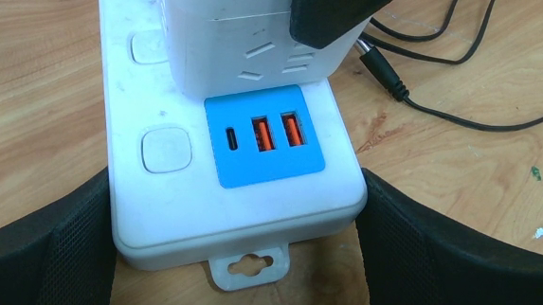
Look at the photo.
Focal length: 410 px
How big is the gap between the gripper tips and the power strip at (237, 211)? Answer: 1.2 inches
